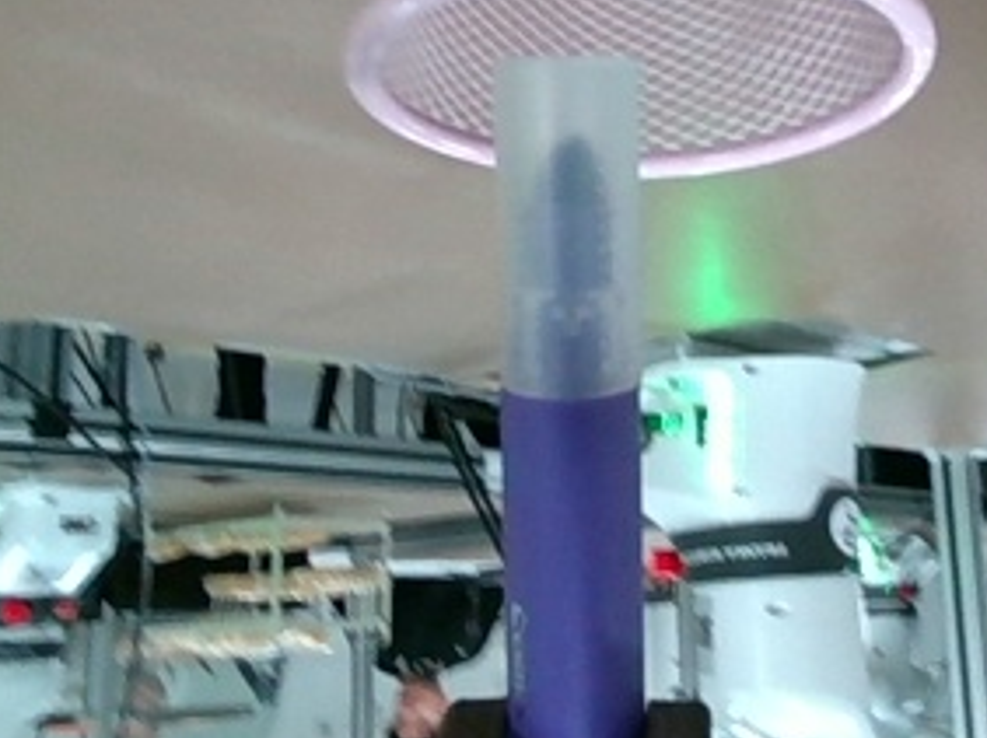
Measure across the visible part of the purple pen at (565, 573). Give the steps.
Real span ~ 1.5 cm
Edge pixels: (509, 574), (642, 573)
Span in pixels = sqrt((642 - 509)**2 + (574 - 573)**2) = 133 px
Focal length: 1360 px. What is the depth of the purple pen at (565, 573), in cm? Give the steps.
Depth = focal length * real span / span in pixels = 1360 * 1.5 / 133 = 15.3 cm
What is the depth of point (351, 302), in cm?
73.4
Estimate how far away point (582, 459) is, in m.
0.145
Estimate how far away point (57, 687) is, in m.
1.453
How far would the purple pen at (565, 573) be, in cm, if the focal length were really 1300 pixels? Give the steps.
Depth = focal length * real span / span in pixels = 1300 * 1.5 / 133 = 14.7 cm
